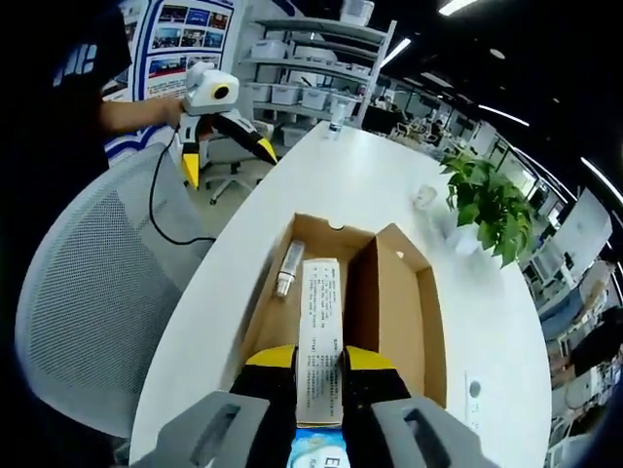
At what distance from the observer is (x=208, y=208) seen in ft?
4.94

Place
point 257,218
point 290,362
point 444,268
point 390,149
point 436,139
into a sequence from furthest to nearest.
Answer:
point 436,139 > point 390,149 > point 444,268 > point 257,218 > point 290,362

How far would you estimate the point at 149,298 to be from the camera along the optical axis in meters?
0.25

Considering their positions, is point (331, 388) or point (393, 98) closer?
point (331, 388)

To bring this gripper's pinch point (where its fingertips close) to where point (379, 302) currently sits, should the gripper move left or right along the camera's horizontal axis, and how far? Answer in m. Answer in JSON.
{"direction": "right", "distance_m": 0.070}

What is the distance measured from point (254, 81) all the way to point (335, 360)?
264.4 centimetres

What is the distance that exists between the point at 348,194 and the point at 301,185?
149 millimetres

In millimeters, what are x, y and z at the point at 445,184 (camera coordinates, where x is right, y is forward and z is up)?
(750, 1027, 395)

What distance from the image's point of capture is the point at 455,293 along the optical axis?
0.44 metres

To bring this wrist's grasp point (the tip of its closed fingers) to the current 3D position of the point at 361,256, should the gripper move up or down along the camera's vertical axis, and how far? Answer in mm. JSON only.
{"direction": "up", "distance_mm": 43}

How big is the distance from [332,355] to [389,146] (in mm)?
1450

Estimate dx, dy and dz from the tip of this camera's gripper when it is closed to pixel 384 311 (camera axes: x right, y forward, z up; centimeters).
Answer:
(7.7, 13.8, -2.9)

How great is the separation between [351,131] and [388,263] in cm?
129.0

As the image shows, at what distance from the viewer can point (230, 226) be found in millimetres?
422

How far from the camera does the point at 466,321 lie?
1.277 ft

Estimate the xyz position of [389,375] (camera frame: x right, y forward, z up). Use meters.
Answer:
(0.030, 0.075, -0.055)

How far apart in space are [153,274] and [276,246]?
0.25m

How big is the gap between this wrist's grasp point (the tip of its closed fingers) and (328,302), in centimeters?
2.2

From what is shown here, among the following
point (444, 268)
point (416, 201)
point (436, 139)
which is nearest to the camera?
point (444, 268)

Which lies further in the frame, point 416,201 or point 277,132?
point 277,132

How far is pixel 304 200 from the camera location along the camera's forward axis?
54.4cm

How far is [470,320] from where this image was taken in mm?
393

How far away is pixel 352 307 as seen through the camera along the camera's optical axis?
34.5 cm

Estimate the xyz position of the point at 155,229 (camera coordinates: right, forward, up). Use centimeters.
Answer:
(-26.9, 25.5, 3.4)

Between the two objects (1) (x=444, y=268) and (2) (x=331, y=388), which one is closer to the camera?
(2) (x=331, y=388)

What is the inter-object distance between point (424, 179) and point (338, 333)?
107.2 centimetres

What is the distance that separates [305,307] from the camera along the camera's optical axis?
0.13 m
